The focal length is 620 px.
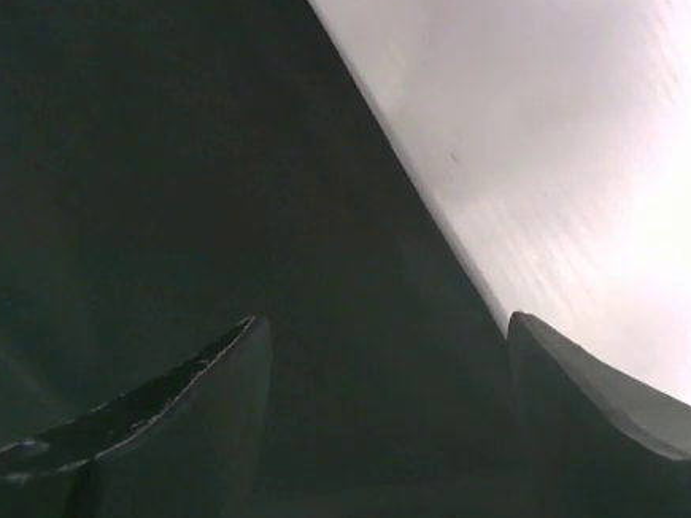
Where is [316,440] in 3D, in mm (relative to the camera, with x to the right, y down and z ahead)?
(-12, 81, 279)

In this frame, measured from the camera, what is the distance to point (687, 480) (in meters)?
0.06

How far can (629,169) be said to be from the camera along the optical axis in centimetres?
18.4

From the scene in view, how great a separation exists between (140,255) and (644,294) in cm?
19.5

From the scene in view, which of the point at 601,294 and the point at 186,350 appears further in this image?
the point at 186,350

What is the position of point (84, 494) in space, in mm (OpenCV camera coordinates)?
(-26, 23, 63)

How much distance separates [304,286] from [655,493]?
18.6cm

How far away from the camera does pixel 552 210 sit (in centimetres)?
19.8

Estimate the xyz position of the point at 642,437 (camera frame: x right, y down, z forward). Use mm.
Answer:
(36, 22, 73)

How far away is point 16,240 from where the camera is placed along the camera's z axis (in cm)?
28.3

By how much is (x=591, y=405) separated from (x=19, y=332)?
29.6 centimetres

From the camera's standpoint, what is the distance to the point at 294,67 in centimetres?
20.4

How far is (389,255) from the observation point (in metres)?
0.22

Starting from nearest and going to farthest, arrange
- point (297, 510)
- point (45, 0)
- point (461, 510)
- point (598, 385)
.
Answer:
point (598, 385), point (45, 0), point (461, 510), point (297, 510)

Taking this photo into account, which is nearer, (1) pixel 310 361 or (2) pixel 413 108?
(2) pixel 413 108

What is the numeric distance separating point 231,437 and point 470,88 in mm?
129

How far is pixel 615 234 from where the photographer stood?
19.4cm

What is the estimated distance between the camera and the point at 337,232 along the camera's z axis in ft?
0.74

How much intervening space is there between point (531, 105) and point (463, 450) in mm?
144

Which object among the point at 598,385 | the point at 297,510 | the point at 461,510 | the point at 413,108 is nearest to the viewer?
the point at 598,385

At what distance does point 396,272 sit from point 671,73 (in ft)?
0.36

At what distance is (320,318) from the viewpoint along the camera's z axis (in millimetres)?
247
